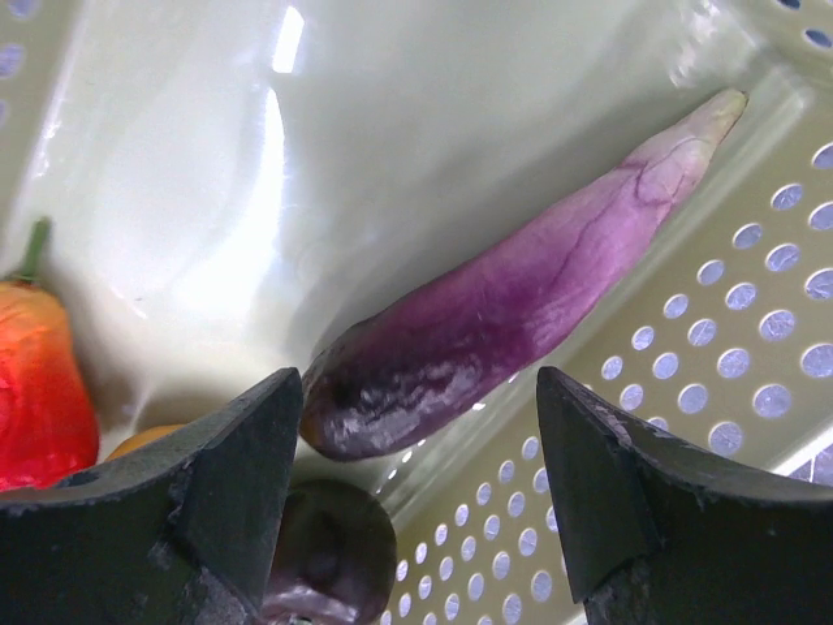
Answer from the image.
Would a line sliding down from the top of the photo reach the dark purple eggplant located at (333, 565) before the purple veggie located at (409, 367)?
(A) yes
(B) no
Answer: (B)
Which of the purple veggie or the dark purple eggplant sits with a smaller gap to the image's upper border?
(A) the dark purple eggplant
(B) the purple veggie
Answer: (B)
